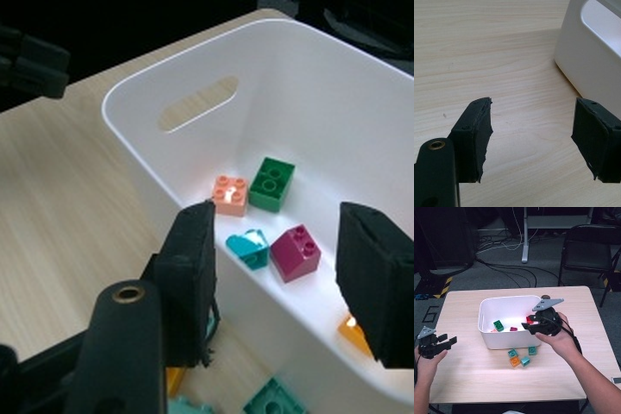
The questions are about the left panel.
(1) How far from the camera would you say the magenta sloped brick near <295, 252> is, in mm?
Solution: 297 mm
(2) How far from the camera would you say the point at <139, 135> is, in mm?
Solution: 291 mm
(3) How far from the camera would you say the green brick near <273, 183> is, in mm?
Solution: 348 mm
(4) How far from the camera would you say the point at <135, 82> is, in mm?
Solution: 263 mm
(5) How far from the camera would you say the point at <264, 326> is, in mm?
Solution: 203 mm
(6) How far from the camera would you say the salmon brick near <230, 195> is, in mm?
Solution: 350 mm
